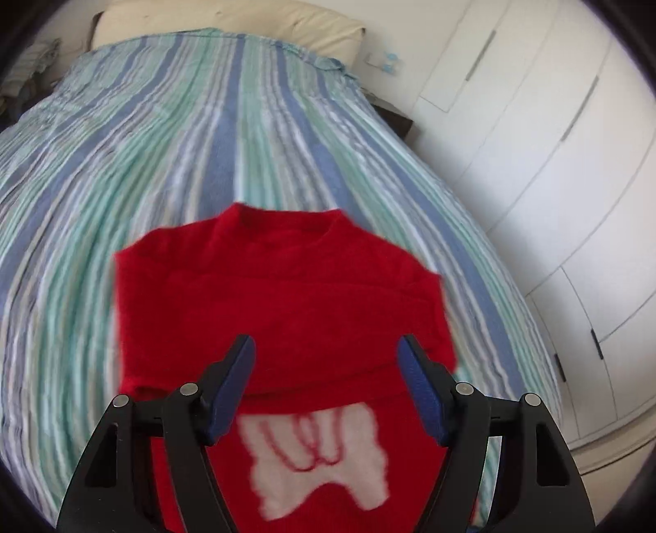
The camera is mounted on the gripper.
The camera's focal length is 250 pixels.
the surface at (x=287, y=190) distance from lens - 367mm.
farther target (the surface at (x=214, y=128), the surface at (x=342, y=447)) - The surface at (x=214, y=128).
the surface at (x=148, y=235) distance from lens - 233mm.
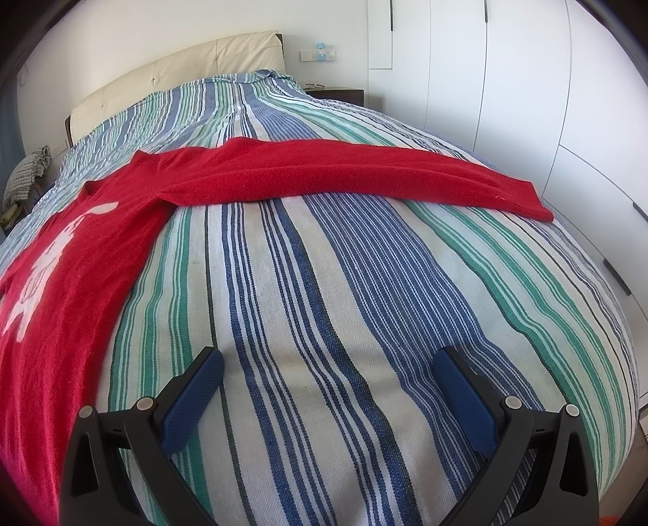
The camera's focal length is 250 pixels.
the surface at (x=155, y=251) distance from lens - 152mm.
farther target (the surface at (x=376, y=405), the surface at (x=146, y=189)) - The surface at (x=146, y=189).
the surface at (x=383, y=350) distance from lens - 93mm.
